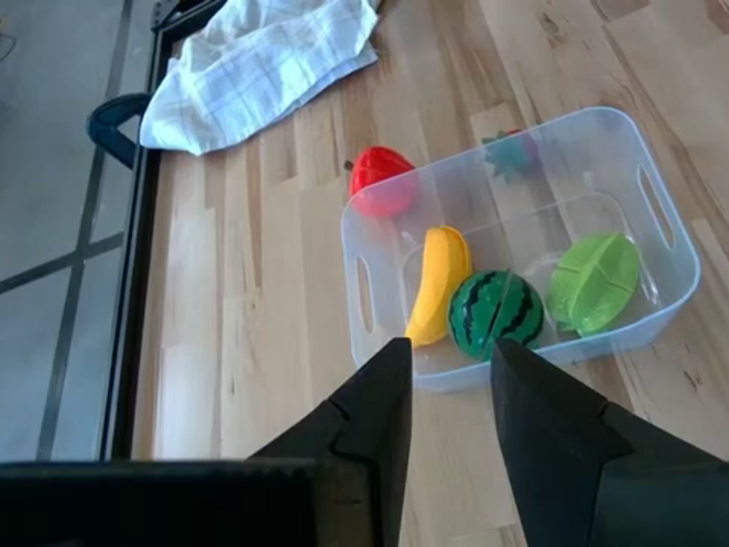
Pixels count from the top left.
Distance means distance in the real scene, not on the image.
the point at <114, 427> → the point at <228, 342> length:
0.12 m
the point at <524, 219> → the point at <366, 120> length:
0.21 m
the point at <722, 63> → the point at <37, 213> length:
2.81 m
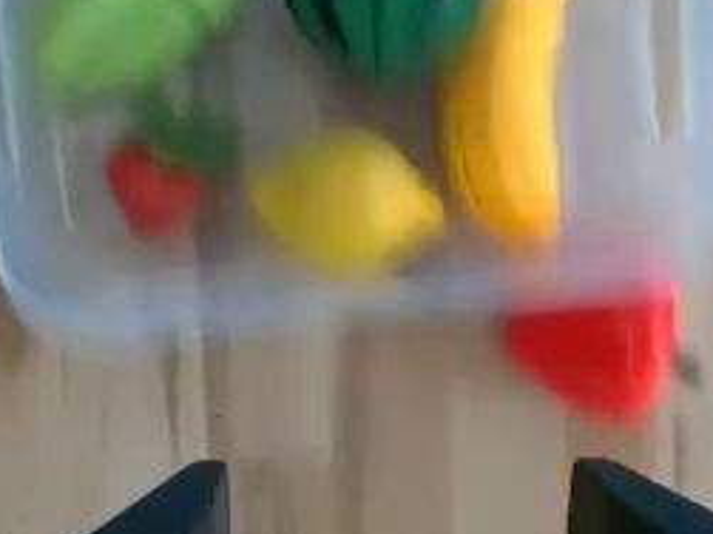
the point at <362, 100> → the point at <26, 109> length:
0.11 m
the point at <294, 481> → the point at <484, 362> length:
0.08 m
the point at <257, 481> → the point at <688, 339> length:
0.17 m
